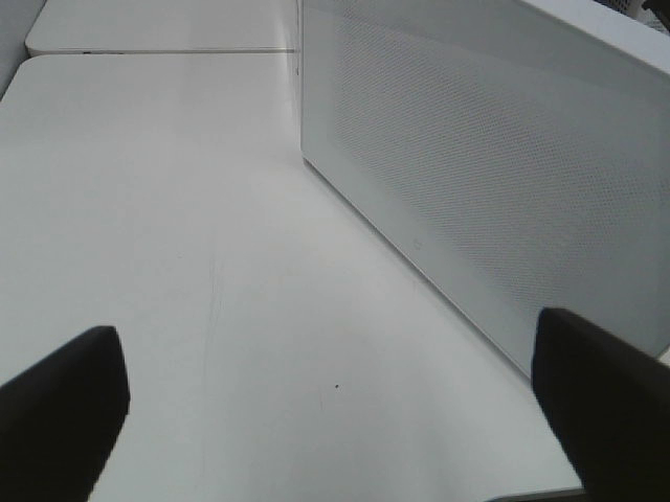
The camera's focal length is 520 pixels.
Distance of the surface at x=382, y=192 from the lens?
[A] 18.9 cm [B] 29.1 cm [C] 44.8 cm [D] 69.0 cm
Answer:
[C]
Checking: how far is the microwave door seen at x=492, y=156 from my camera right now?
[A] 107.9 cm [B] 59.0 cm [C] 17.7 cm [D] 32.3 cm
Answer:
[D]
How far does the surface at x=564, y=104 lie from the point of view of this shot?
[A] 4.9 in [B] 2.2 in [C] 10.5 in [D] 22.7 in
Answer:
[C]
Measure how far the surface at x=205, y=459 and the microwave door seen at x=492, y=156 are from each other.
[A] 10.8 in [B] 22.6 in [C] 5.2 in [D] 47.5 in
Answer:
[A]
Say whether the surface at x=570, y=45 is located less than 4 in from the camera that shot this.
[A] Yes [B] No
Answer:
[B]
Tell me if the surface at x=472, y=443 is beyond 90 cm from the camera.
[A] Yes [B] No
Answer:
[B]
